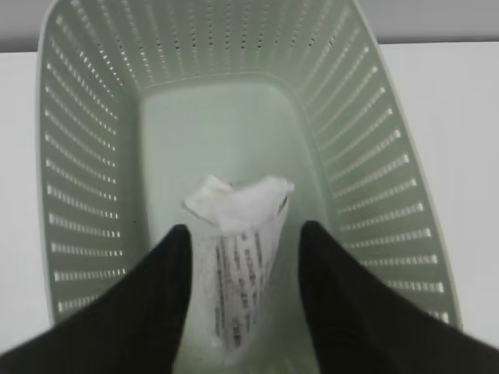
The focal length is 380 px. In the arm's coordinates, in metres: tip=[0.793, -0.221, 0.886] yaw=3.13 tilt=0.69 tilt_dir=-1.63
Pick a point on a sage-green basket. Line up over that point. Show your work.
Sage-green basket: pixel (94, 117)
Going straight down, the gripper lands at: (236, 263)
Offset right in the picture ≈ -0.072 m
Offset up in the picture ≈ 0.070 m
Picture right, in the arm's axes = (cos(yaw), sin(yaw)) = (cos(3.13), sin(3.13)) = (-1.000, 0.012)
Picture up, in the arm's axes = (-sin(yaw), cos(yaw)) = (-0.012, -1.000)
Move = offset right × picture right + offset up × picture up = -0.072 × (-1.000, 0.012) + 0.070 × (-0.012, -1.000) = (0.071, -0.071) m
New position = tip + move = (0.793, -0.221) + (0.071, -0.071) = (0.864, -0.292) m
Length of the move = √(0.071² + (-0.071)²) = 0.100 m
Already lined up (within 0.02 m)? 0.100 ≥ 0.02, so no
